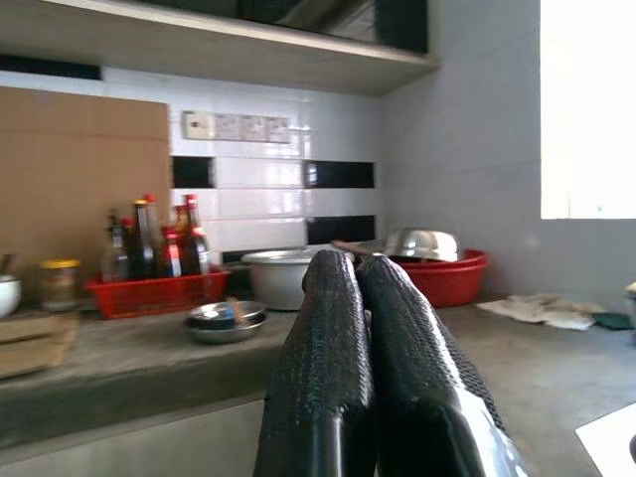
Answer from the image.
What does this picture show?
A gripper with two dark textured fingers reaches over a kitchen counter holding bottles in a red basket, metal bowls, a large pot and a red tub, with a tiled wall behind.
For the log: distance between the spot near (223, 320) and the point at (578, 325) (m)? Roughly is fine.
0.63 m
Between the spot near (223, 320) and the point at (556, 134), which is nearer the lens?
the spot near (223, 320)
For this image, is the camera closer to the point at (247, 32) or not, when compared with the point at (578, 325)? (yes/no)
no
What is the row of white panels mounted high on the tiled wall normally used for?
They are normally used for switching electricity on and off or plugging in appliances.
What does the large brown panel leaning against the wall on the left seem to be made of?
Cardboard or thin wood
